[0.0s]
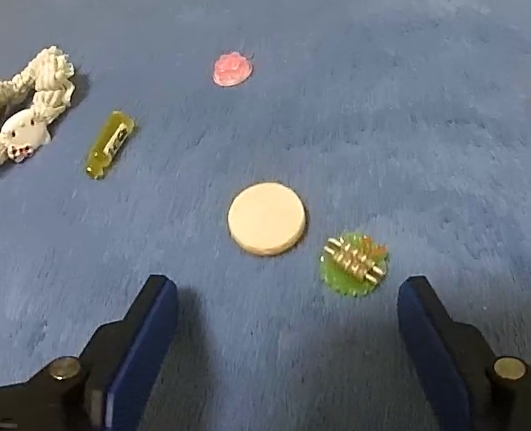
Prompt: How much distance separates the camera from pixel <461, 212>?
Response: 13.0 cm

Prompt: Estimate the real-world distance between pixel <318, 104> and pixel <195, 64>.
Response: 6.7 cm

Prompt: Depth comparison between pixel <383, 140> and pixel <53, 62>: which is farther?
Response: pixel <53, 62>

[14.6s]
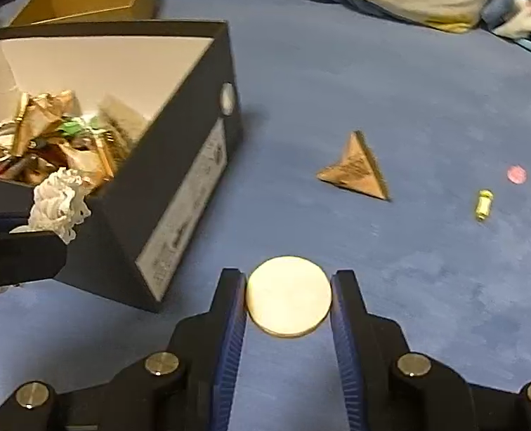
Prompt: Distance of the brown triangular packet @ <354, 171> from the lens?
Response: 34.6 cm

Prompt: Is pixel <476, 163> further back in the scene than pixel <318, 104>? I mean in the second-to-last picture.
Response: no

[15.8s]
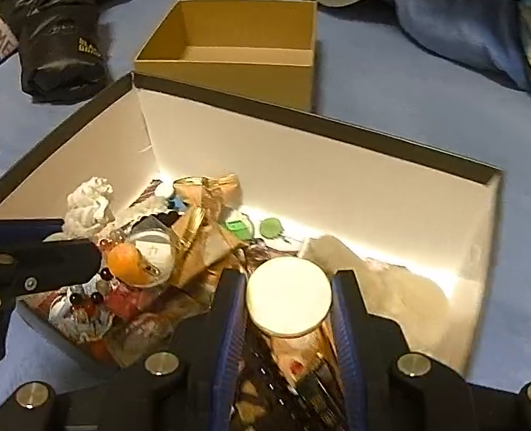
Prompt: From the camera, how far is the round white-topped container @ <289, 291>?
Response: 12.1 cm

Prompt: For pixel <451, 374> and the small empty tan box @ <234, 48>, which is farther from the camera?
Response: the small empty tan box @ <234, 48>

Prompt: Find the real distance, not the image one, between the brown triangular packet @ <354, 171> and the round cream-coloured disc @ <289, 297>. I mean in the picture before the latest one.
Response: 24.2 cm

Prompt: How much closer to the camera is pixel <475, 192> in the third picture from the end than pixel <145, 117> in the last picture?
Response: 24.5 cm

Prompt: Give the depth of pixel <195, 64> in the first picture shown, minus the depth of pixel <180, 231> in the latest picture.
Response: -8.0 cm

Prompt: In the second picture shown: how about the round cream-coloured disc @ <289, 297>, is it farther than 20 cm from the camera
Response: no

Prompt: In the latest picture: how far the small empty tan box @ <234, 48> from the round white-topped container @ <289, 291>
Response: 53.3 cm

